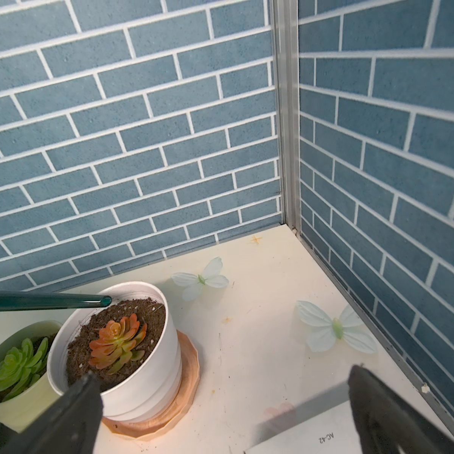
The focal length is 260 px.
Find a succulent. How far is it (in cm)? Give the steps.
Position in the image: (115, 344)
Edges: (106, 324), (127, 361)
Span in the image = √((127 − 106)² + (361 − 324)²) = 43 px
Actual span ≈ 4.8 cm
Distance from the camera = focal length × actual span / span in the image = 260 × 4.8 / 43 = 29.0 cm
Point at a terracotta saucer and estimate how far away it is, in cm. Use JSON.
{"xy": [143, 431], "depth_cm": 30.1}
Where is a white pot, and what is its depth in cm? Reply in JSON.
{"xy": [137, 399], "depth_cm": 25.6}
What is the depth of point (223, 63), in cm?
42.4
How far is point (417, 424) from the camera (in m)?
0.064
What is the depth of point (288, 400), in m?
0.305
